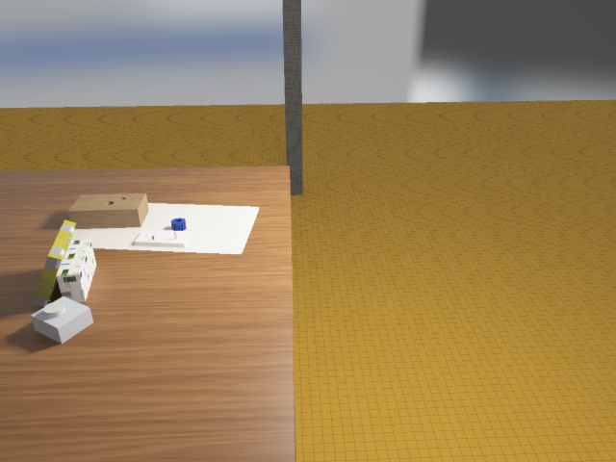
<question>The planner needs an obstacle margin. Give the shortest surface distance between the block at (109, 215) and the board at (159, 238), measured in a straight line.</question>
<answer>0.031 metres</answer>
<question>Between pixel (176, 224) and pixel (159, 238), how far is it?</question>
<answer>0.051 metres</answer>
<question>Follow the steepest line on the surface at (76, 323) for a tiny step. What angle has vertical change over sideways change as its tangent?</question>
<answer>89 deg</answer>
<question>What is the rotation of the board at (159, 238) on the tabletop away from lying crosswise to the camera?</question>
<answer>5 deg</answer>
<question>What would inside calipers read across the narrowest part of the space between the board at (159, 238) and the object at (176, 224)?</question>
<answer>0.010 metres</answer>
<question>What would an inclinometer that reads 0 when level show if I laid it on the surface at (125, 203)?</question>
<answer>2 deg</answer>
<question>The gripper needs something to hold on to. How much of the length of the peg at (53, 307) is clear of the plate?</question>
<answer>0.010 metres</answer>
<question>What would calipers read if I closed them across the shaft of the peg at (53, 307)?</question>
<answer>0.029 metres</answer>
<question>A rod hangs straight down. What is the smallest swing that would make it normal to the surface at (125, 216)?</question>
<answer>90 deg</answer>
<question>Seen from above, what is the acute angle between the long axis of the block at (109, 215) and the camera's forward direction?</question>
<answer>87 deg</answer>
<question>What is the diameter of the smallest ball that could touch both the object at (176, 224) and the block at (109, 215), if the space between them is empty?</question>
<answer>0.069 metres</answer>
